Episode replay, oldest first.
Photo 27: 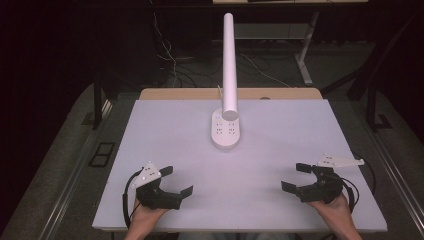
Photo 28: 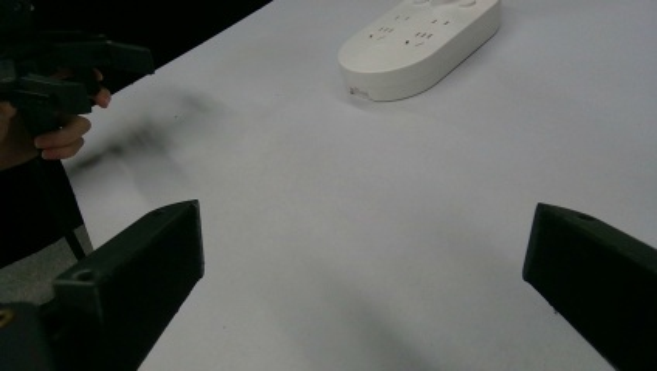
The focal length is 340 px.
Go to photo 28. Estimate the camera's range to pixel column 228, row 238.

9.4 in

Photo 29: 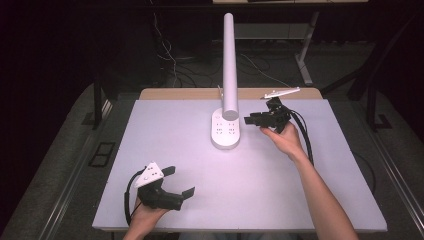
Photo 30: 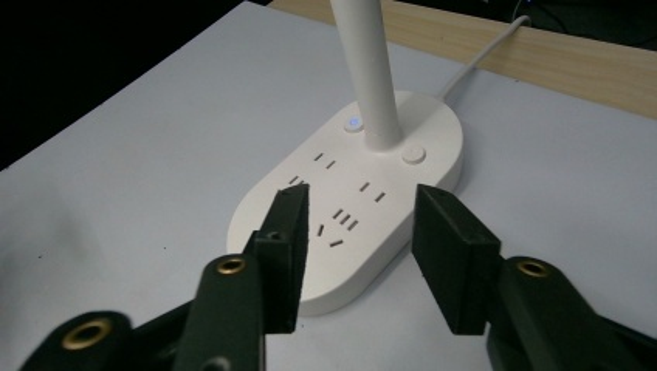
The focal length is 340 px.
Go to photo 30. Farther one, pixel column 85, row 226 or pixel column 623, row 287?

pixel column 85, row 226

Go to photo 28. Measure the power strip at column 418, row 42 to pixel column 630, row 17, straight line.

6.5 in

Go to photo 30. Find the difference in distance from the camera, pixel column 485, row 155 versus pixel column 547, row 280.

6.7 in

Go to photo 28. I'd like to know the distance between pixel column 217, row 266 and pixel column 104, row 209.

6.3 in

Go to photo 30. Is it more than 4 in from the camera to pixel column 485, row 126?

yes

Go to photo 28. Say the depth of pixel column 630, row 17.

10.6 in

